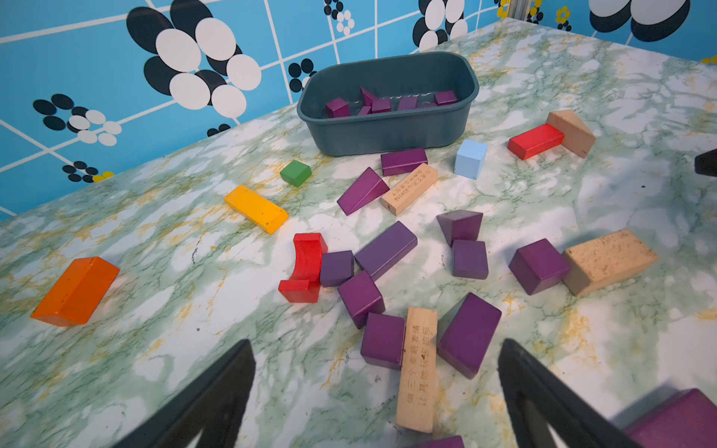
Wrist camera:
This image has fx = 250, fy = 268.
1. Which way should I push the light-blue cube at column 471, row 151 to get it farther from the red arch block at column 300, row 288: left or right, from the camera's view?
right
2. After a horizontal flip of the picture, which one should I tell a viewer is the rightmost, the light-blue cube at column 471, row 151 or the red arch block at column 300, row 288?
the red arch block
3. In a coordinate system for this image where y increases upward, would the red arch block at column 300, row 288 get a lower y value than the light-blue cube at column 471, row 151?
yes
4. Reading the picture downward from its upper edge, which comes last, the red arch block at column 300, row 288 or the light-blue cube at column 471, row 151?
the red arch block
